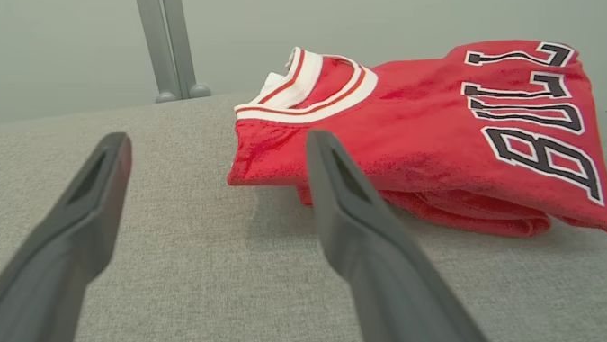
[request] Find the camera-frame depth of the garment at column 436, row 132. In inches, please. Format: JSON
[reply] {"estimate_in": 10.4}
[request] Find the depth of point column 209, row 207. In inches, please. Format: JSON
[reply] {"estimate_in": 11.9}
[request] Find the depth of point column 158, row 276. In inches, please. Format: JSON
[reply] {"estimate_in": 10.1}
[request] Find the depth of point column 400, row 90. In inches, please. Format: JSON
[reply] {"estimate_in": 11.8}
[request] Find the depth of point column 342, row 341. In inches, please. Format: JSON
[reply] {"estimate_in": 9.2}
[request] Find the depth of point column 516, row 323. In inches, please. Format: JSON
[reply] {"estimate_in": 9.8}
